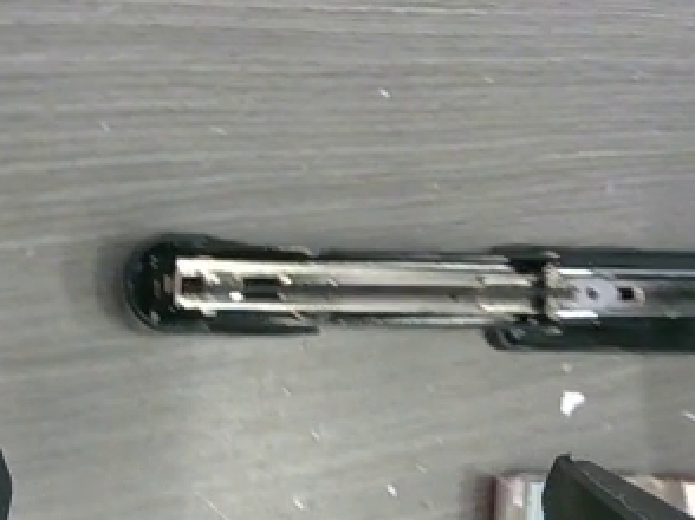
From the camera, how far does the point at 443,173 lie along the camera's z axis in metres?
0.325

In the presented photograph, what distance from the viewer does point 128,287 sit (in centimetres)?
24.3

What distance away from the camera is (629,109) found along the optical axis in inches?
14.65

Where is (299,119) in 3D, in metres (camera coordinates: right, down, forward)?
(-0.016, -0.044, 0.299)

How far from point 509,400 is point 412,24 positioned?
5.27 inches

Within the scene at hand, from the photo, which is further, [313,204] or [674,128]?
[674,128]

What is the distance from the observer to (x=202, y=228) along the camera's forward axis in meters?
0.279

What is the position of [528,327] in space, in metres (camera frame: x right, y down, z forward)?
(0.062, 0.024, 0.323)

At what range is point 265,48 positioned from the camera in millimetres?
296

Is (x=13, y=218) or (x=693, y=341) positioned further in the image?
(x=693, y=341)

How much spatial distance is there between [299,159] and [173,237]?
50 millimetres

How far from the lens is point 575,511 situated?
0.134 m

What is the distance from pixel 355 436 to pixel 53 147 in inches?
5.08

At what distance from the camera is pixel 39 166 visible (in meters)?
0.257

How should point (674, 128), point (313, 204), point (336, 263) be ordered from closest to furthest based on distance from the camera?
point (336, 263)
point (313, 204)
point (674, 128)

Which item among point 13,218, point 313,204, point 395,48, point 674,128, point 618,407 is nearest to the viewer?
point 13,218

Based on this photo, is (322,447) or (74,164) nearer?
(74,164)

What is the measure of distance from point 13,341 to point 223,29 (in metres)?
0.114

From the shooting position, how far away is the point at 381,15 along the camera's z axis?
31.9cm

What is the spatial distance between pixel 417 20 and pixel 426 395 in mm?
127

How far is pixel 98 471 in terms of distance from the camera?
256 mm

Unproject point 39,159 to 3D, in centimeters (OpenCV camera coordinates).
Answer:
(-8.6, -2.8, 25.7)

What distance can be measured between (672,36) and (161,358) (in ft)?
0.811
